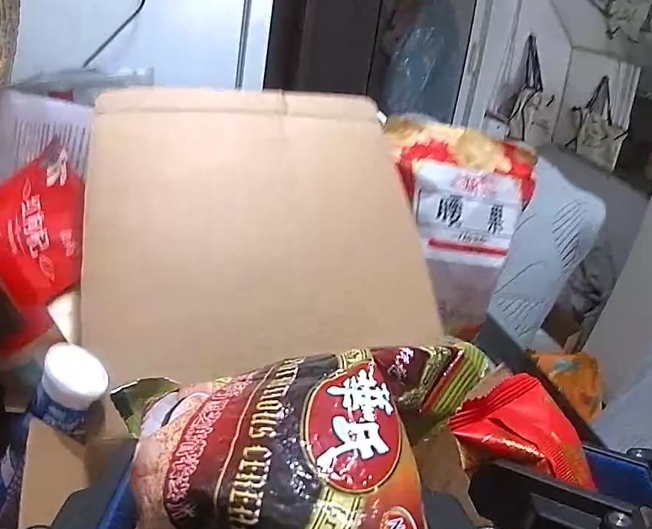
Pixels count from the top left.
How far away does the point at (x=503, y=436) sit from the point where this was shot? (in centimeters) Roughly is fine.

12

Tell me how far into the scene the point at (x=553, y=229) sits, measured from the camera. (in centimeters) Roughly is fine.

60

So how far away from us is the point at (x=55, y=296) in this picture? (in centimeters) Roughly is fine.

29

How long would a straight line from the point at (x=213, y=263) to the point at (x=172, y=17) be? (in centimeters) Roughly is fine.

69

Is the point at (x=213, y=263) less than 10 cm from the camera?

No

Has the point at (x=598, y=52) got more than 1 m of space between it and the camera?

Yes

